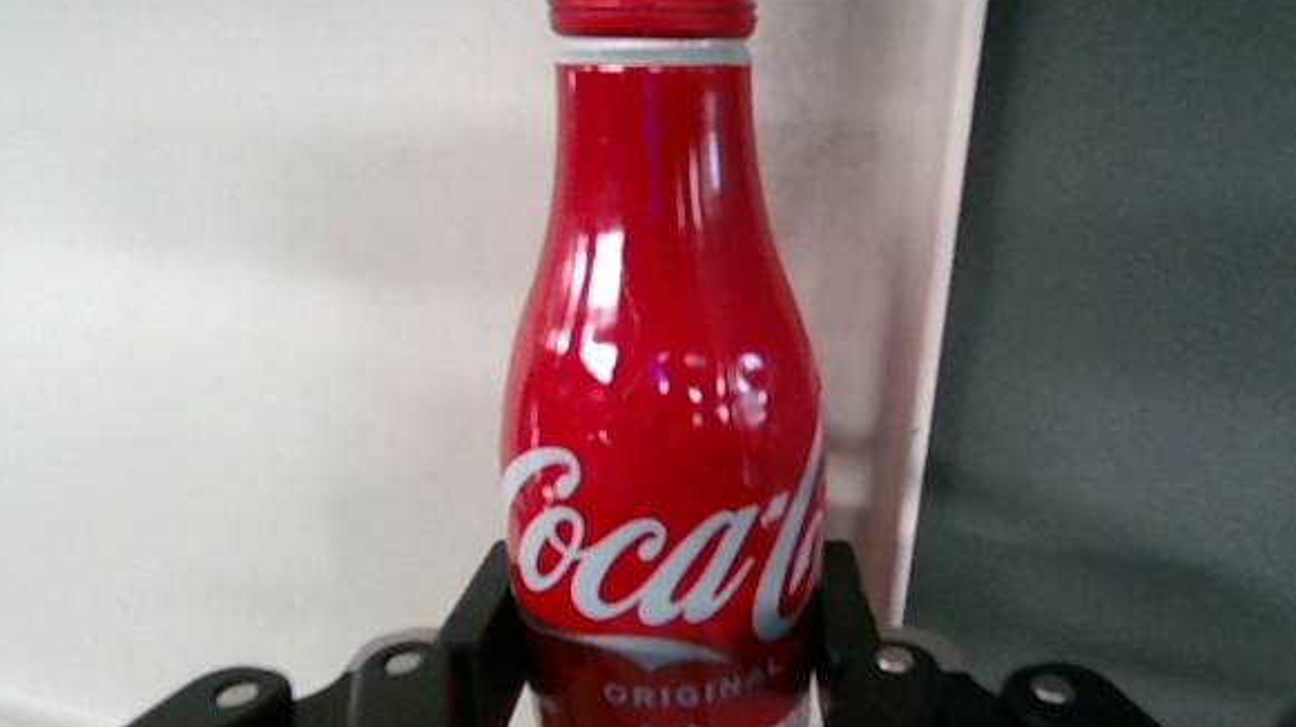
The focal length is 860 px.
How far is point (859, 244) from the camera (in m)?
0.17
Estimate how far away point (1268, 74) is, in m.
0.15
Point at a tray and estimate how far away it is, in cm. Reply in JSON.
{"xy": [271, 41], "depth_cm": 19.4}
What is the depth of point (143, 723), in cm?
9.7
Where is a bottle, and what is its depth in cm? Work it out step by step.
Position in the image: (663, 433)
Endpoints: (514, 354), (810, 354)
Size in the image = 810 - 514 = 296 px
Physical size: about 4.0 cm
Depth = focal length * physical size / size in the image = 860 * 4.0 / 296 = 11.6 cm
